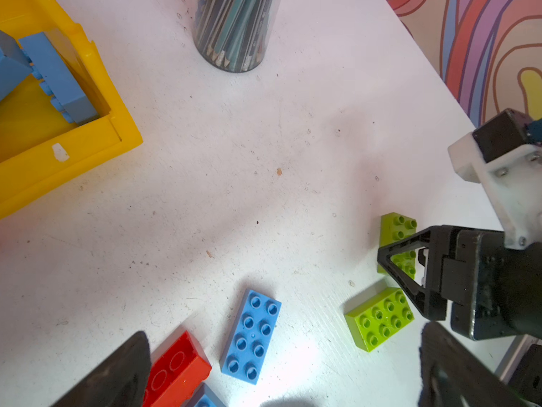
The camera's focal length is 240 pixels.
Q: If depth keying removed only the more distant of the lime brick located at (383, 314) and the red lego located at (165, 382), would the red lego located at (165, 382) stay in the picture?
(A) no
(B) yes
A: B
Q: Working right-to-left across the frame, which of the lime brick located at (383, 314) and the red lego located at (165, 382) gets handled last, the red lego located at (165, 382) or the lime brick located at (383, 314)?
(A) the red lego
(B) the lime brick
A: A
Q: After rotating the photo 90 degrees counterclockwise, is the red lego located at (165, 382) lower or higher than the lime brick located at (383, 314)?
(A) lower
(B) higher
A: A
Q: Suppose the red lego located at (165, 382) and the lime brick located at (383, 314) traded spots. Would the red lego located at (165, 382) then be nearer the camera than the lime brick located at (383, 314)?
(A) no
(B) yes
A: A
